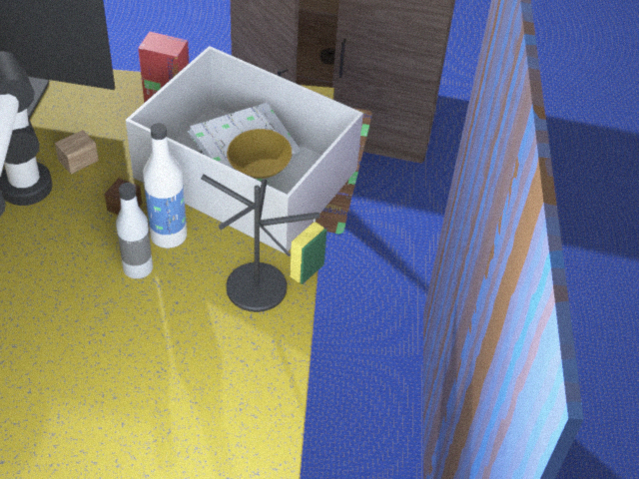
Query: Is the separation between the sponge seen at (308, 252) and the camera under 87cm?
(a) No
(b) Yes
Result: (a)
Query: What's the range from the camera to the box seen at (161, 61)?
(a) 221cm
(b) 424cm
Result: (a)
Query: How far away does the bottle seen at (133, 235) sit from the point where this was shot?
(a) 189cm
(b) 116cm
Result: (a)
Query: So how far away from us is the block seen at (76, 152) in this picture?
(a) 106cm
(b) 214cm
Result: (b)
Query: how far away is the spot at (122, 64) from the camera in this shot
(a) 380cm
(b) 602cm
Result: (a)
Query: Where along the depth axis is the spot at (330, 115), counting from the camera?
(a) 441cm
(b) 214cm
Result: (b)
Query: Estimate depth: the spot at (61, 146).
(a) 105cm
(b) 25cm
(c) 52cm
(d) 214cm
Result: (d)
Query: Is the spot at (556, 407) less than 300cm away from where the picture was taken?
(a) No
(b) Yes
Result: (b)
